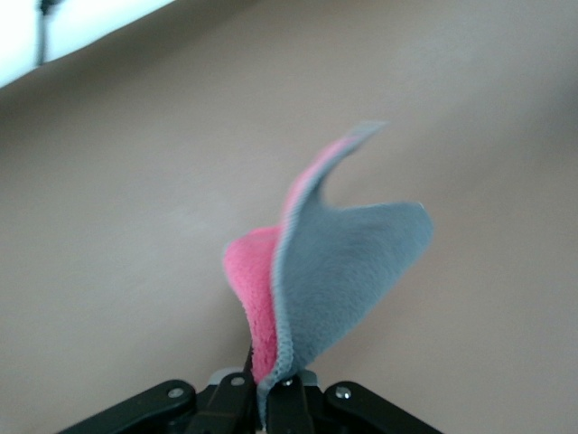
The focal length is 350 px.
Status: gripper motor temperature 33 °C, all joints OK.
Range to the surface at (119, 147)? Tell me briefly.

About 44.3 cm from the camera.

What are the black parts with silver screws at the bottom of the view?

The robot gripper's fingers

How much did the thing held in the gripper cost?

The photo can't tell me what it cost.

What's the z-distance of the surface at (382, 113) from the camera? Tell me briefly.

About 50.6 cm from the camera.

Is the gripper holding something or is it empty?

Holding something

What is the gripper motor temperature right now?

33 °C

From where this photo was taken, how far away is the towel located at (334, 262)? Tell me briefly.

The camera is 20.5 cm from the towel located at (334, 262).

